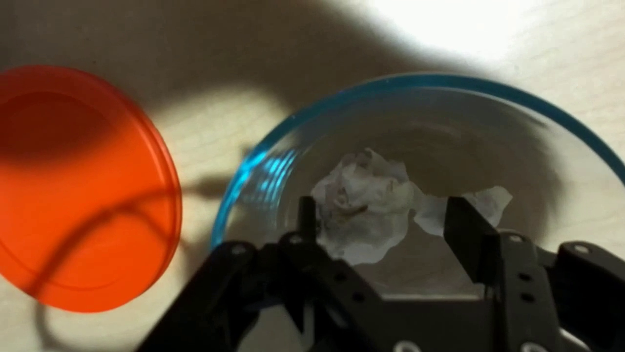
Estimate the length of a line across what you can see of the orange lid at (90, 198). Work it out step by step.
Real size: about 15.0 cm
Endpoints: (90, 75), (90, 311)
Apparent size = 311 - 75 = 236 px
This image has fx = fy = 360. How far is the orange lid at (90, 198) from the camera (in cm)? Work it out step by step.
Distance from the camera = focal length * real size / apparent size = 360 * 15.0 / 236 = 22.9 cm
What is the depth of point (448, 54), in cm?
17.2
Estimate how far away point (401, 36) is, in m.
0.173
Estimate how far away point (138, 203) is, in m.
0.215
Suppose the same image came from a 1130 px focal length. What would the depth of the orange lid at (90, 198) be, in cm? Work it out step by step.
Distance from the camera = focal length * real size / apparent size = 1130 * 15.0 / 236 = 71.8 cm
